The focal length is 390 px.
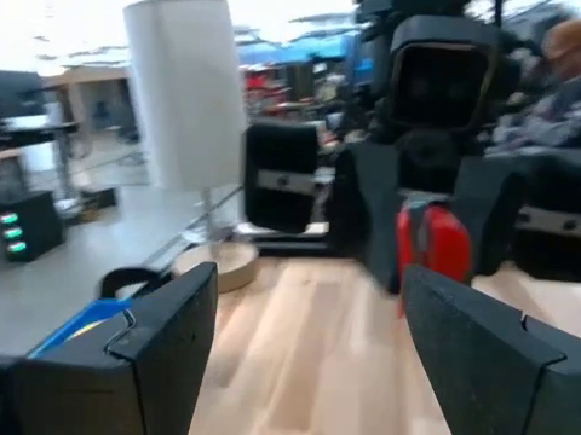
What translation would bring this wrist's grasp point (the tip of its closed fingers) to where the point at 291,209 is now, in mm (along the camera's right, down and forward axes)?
(-7, -25, 120)

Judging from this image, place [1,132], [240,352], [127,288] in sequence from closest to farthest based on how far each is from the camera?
[240,352]
[127,288]
[1,132]

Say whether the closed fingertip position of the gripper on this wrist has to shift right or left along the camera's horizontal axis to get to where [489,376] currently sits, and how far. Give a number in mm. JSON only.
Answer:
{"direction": "right", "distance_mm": 29}

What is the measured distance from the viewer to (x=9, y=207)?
306.1cm

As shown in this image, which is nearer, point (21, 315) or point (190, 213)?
point (21, 315)

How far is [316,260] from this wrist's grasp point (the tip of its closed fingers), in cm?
60.9

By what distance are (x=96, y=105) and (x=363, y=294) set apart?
496.6 cm

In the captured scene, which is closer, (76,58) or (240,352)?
(240,352)

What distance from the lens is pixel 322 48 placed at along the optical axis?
13.713 ft

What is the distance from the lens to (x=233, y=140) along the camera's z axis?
55.5 centimetres

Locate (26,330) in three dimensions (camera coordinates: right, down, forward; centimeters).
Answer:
(-153.1, 65.5, 220.1)

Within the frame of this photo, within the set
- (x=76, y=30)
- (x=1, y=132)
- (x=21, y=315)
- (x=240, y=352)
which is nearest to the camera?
(x=240, y=352)

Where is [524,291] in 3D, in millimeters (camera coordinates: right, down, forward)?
(331, 105, 558)

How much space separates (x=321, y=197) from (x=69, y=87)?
16.830 feet

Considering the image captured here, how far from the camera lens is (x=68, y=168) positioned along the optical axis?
4.219 m

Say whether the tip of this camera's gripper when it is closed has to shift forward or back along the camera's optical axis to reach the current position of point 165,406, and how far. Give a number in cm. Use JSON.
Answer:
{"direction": "back", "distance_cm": 4.1}

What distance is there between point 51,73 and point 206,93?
4.754 m

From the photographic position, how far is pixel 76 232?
3.863m

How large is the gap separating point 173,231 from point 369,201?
370.6cm

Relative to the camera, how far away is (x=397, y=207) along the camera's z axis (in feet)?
0.572

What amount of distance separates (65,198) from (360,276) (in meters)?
4.377

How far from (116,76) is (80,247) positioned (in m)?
2.253

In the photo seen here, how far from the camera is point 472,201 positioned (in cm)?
17.7

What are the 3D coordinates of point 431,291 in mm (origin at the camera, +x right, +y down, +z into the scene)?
(32, 17, 91)

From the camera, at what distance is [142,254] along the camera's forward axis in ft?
10.540

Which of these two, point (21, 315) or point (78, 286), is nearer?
point (21, 315)

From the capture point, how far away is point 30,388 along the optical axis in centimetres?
3.6
